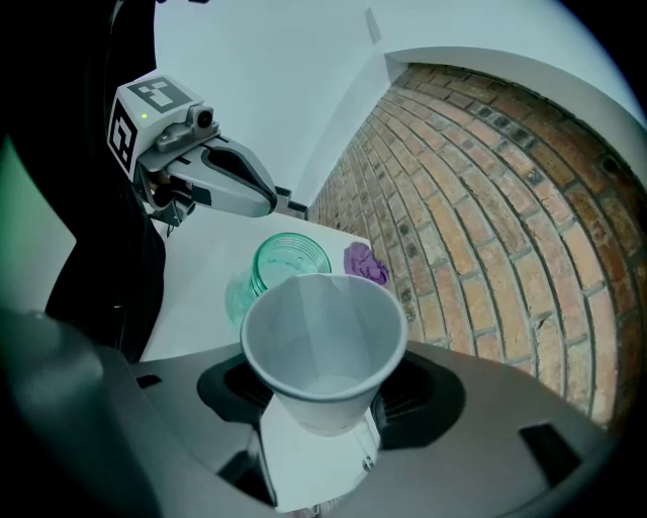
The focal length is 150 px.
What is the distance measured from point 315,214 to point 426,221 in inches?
40.02

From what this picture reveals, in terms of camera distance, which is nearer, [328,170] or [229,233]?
[229,233]

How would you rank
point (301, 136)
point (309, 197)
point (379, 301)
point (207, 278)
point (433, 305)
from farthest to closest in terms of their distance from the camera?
point (309, 197), point (301, 136), point (433, 305), point (207, 278), point (379, 301)

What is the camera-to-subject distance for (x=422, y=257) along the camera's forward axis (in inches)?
14.50

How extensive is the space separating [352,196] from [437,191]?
0.473 m

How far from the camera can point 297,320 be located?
10.5cm

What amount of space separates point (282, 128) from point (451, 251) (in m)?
1.305

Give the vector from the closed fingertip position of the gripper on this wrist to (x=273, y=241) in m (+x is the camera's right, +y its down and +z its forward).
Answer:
(-0.034, -0.068, 0.007)

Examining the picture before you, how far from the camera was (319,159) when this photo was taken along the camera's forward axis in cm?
107.3

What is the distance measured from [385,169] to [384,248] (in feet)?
1.126

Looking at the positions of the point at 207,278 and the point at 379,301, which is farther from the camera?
the point at 207,278

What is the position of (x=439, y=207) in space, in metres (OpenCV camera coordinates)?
(0.299, -0.140, 0.339)

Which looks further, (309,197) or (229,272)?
(309,197)

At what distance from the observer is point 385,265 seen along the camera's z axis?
1.577ft

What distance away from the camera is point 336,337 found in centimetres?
10.7

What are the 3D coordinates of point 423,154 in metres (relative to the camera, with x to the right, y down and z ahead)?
(0.319, -0.352, 0.393)

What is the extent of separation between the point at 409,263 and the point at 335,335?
1.231ft

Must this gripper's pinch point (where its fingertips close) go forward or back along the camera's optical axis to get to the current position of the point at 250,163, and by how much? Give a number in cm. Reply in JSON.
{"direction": "forward", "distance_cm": 2.7}

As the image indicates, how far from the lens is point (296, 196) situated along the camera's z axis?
1444 millimetres

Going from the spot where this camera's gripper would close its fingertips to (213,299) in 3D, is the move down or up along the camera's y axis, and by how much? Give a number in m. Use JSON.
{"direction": "down", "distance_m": 0.026}

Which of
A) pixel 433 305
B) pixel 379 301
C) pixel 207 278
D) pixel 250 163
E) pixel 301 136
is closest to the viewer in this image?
pixel 379 301

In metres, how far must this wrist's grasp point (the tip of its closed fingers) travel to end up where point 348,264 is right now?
0.354

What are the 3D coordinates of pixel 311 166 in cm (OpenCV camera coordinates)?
(-11.8, -77.9, 114.0)

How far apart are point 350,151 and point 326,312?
1.113m

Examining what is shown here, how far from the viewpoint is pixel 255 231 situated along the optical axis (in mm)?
374

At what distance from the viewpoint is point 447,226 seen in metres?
0.315

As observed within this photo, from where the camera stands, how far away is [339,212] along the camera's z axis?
2.860 ft
